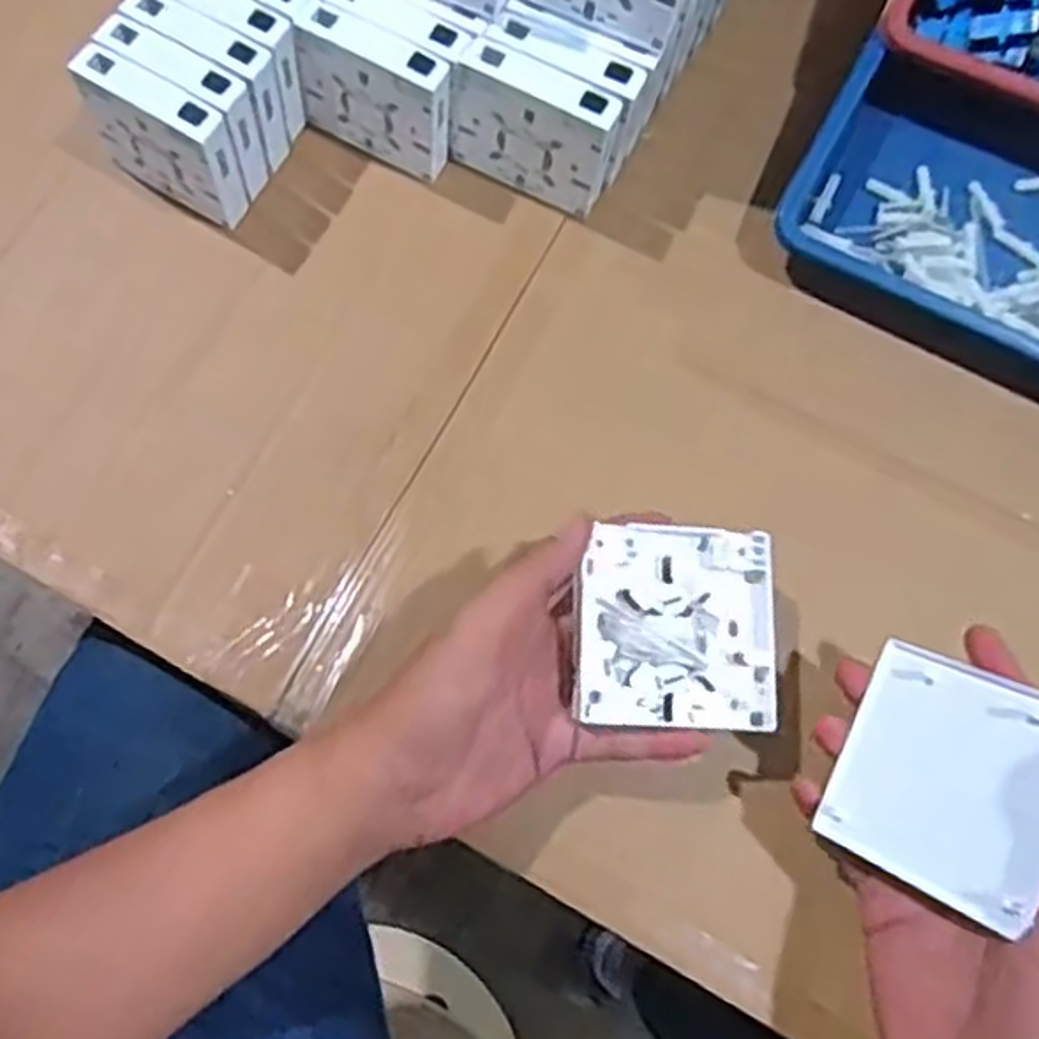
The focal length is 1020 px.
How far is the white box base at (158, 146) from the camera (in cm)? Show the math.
Opposite edges: (67, 71), (239, 171)
Actual span: about 10.8 cm
Span in the image = sqrt((239 - 67)^2 + (171 - 71)^2) = 199 px
Distance from the camera = focal length * actual span / span in the image = 1020 * 10.8 / 199 = 55.4 cm
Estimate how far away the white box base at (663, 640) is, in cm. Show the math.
Opposite edges: (672, 524), (672, 730)
Actual span: about 9.1 cm
Span in the image = 730 - 524 = 206 px
Distance from the camera = focal length * actual span / span in the image = 1020 * 9.1 / 206 = 45.1 cm
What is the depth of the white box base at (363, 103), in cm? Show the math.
Opposite edges: (296, 51), (448, 128)
Actual span: about 9.4 cm
Span in the image = sqrt((448 - 296)^2 + (128 - 51)^2) = 170 px
Distance from the camera = focal length * actual span / span in the image = 1020 * 9.4 / 170 = 56.4 cm
